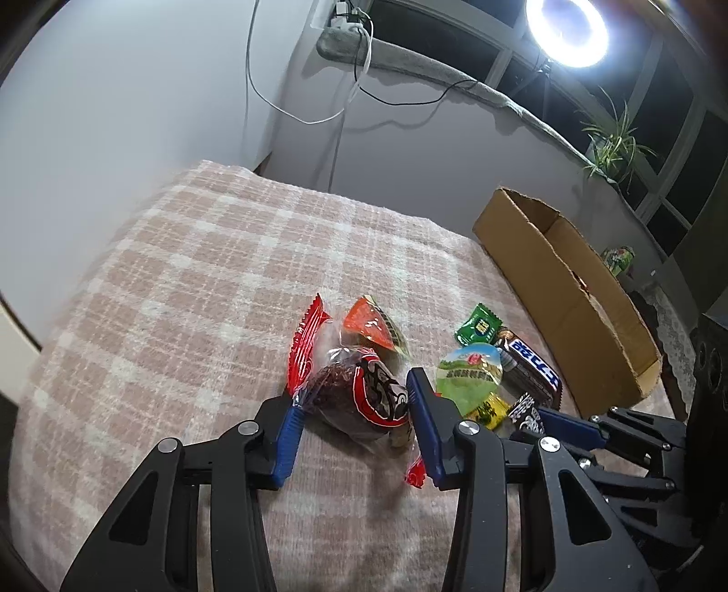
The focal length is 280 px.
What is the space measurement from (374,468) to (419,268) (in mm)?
152

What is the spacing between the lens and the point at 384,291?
0.190m

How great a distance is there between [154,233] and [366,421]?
0.183m

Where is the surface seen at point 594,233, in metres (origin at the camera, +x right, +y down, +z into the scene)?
(0.801, -0.235, 0.674)

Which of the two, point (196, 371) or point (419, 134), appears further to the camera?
point (419, 134)

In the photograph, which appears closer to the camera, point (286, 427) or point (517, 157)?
point (286, 427)

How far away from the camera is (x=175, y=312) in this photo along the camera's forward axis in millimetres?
130

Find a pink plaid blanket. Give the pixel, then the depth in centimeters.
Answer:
(191, 283), 14.4 centimeters

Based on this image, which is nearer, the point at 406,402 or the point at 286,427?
the point at 286,427

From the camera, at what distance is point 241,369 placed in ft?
0.411

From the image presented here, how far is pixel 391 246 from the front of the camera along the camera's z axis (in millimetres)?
226

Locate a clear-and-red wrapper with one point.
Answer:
[364, 391]

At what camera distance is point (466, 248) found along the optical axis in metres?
0.266

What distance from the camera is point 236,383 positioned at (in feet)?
0.393

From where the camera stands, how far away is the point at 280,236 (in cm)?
19.2

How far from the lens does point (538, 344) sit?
210 millimetres

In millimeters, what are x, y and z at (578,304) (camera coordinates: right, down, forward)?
(181, 1, 177)

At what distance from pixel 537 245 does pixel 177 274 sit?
0.927 ft

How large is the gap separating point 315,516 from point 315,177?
2.234 feet
